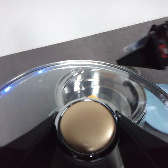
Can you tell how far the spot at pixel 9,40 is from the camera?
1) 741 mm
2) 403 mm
1
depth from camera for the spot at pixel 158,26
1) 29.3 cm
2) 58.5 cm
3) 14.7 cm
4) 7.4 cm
1
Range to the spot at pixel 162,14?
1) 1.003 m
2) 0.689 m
1
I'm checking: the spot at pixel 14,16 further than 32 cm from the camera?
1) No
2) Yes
2
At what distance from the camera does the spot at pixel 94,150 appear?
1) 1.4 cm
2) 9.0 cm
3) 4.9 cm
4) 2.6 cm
2
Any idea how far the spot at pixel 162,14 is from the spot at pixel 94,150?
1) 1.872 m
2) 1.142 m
2
